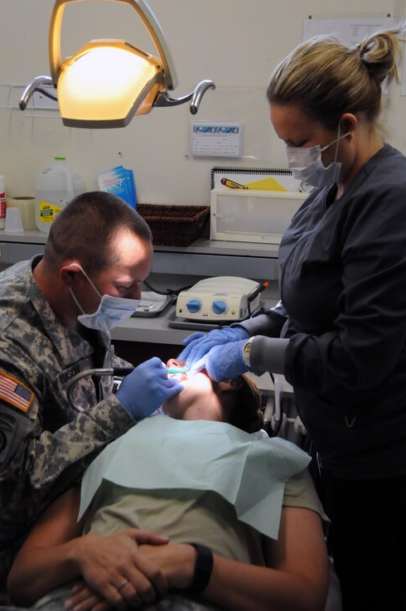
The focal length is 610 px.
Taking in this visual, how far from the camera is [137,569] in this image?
114 centimetres

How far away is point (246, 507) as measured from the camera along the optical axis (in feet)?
4.25

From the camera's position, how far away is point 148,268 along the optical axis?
160 cm

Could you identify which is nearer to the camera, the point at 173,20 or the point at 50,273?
the point at 50,273

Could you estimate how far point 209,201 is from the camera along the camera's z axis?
3029 mm

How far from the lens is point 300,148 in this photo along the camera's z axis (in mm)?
1386

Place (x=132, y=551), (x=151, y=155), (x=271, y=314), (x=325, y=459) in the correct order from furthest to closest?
1. (x=151, y=155)
2. (x=271, y=314)
3. (x=325, y=459)
4. (x=132, y=551)

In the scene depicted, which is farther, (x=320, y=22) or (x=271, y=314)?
(x=320, y=22)

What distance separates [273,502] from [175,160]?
2055 mm

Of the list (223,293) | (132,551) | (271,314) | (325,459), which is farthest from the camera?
(223,293)

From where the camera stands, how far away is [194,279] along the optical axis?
120 inches

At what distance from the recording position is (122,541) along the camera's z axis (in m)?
1.19

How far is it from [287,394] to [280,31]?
1.72 m

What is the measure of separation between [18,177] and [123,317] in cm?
190

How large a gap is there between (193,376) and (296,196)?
1.37 meters

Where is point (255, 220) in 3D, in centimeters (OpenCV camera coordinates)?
(25, -40, 289)

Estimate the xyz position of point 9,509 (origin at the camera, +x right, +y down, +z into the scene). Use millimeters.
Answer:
(-417, 439, 1308)

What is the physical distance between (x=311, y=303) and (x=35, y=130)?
2.18 metres

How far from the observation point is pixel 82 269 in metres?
1.49

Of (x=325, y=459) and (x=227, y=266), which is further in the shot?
(x=227, y=266)

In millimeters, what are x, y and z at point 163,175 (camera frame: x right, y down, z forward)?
(-196, -647, 3030)

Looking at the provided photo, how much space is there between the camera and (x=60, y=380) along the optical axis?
150 centimetres

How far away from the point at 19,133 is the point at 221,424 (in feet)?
7.29
